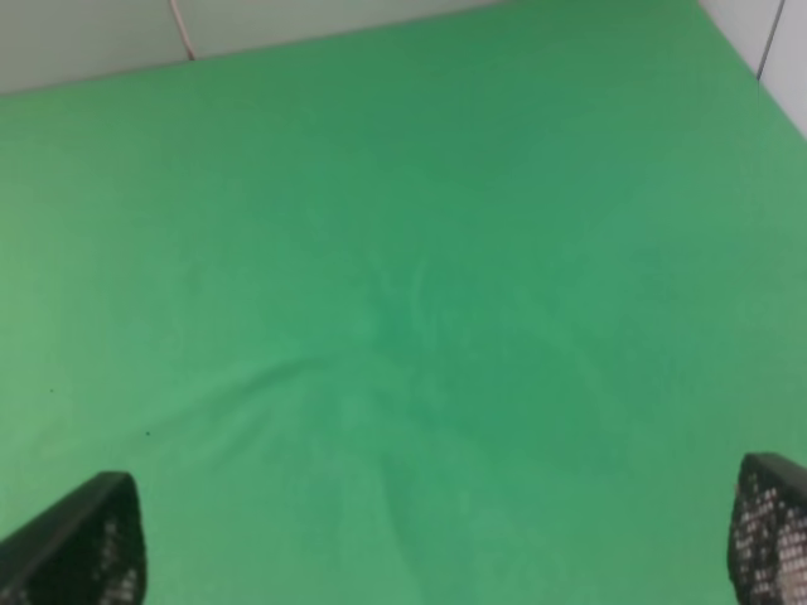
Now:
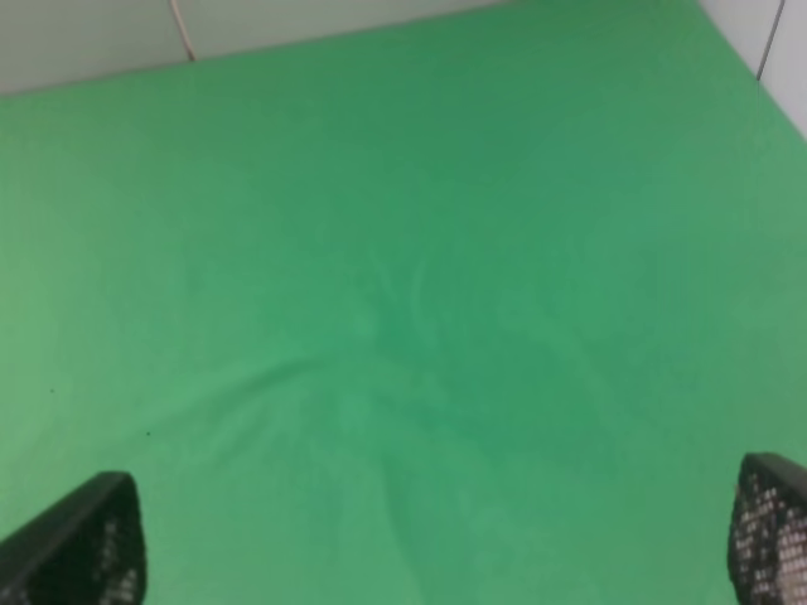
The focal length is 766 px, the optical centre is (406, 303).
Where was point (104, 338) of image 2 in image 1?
[103, 338]
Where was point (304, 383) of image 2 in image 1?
[303, 384]
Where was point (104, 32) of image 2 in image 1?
[103, 31]
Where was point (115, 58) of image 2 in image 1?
[114, 57]
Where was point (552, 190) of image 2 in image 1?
[552, 190]
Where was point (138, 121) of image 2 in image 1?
[137, 120]
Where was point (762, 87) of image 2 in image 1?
[762, 87]
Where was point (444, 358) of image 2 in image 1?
[443, 358]
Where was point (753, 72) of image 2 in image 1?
[753, 71]
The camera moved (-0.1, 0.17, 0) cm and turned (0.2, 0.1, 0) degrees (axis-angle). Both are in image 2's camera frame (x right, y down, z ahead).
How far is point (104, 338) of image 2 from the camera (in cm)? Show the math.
In image 1: (103, 338)
Lens distortion: small
With the camera's turn undone = (103, 338) rotated by (-0.2, -0.1, 0) degrees = (101, 341)
Shift in x = 101 - 104 = -3 px, too small to triangulate
Estimated depth ≈ 46.5 cm
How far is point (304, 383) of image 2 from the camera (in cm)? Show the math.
In image 1: (303, 384)
Lens distortion: small
With the camera's turn undone = (303, 384) rotated by (-0.2, -0.1, 0) degrees = (302, 387)
Shift in y = 387 - 383 = 4 px, too small to triangulate
Estimated depth ≈ 43.3 cm
